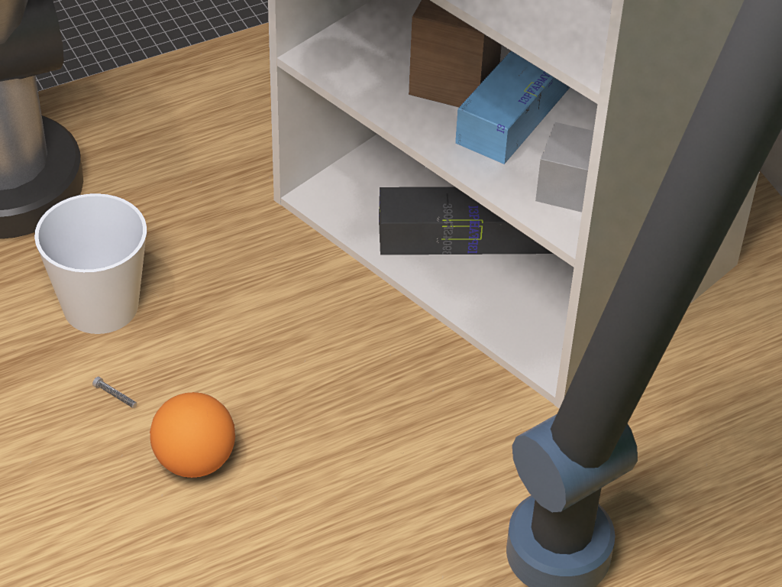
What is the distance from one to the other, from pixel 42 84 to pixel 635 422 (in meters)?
1.824

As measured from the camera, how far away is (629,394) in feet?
3.856

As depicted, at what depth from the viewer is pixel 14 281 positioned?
1565 millimetres

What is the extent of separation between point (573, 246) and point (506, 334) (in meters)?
0.176

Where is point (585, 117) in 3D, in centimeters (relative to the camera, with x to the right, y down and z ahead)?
(15.9, -14.4, 147.1)

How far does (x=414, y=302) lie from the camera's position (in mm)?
1560

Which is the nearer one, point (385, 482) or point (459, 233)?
point (385, 482)

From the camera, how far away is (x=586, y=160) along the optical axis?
1369mm

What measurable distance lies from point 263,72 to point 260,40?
51 millimetres

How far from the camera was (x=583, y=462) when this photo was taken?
1253 millimetres

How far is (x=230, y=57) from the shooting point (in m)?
1.779

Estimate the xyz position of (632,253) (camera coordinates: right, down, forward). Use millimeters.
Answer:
(145, -24, 1080)

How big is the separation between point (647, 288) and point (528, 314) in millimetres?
467

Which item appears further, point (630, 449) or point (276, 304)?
point (276, 304)

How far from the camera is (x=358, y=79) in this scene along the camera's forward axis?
4.909ft

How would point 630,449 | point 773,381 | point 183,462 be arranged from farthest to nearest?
point 773,381
point 183,462
point 630,449

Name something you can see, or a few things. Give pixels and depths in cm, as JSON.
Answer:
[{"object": "ball", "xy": [192, 434], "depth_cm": 137.9}, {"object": "cube", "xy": [564, 167], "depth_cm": 136.8}]

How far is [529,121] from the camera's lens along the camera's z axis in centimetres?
144.0
